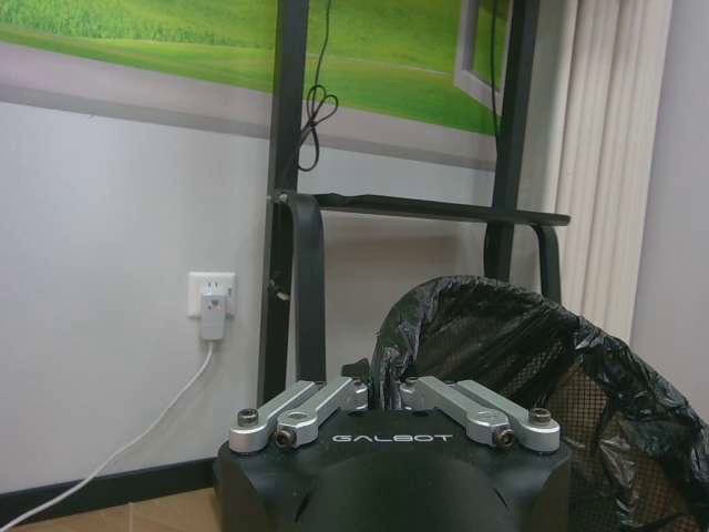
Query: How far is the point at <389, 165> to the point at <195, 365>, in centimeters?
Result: 57.4
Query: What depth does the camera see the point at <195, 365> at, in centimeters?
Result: 82.9
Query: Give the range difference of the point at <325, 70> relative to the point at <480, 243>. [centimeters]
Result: -24.1
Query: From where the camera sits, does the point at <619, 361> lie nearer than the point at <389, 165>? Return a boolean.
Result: True
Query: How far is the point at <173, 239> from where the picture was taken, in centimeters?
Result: 78.2
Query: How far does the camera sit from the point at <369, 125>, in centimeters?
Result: 91.9
